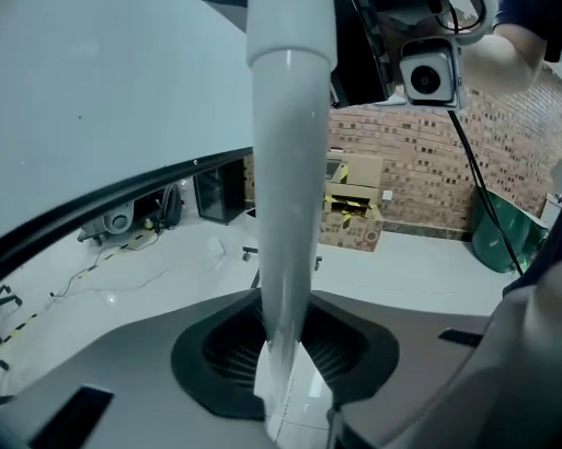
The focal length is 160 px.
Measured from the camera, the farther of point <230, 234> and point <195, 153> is point <230, 234>.
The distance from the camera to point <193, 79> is 13.6 centimeters.
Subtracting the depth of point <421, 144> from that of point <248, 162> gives 55.5 centimeters.
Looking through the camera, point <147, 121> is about 10.3 centimeters away.
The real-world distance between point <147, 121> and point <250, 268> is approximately 111.6 centimeters.
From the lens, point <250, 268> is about 114.2 centimeters away.
